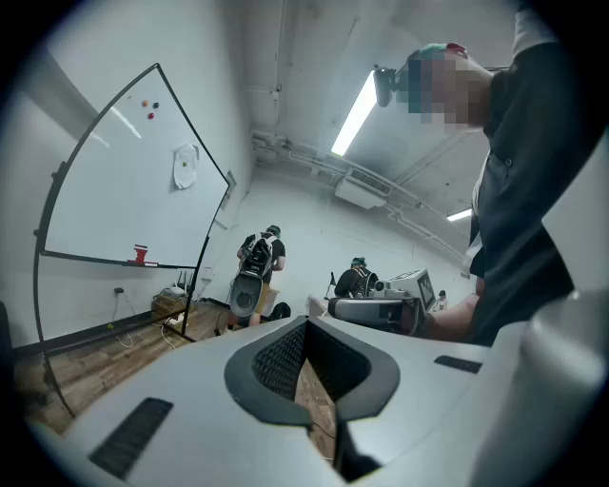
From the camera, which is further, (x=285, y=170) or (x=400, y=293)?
(x=285, y=170)

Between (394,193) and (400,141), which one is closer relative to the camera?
(400,141)

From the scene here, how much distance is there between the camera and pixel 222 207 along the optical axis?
6.992 ft

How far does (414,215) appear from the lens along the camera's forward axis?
3.02 m

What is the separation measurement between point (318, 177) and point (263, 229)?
5.639 feet

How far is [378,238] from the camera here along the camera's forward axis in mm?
3221

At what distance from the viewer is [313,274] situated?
9.205ft

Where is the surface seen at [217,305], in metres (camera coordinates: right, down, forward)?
(-1.630, 1.176, 2.324)

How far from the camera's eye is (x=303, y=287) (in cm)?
272.5

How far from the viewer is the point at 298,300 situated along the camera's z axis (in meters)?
2.67

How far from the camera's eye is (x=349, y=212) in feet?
10.47

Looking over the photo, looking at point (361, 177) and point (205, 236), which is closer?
point (205, 236)

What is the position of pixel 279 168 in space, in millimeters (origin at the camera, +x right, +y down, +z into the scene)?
(-565, -1665, 2972)

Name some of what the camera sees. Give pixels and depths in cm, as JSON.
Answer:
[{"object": "paper", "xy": [186, 167], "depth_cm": 71.5}]

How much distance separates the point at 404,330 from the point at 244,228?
2936 mm

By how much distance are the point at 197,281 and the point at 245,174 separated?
215.8 cm

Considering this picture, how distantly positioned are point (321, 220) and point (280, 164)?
59.92 inches

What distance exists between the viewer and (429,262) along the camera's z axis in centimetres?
342.6
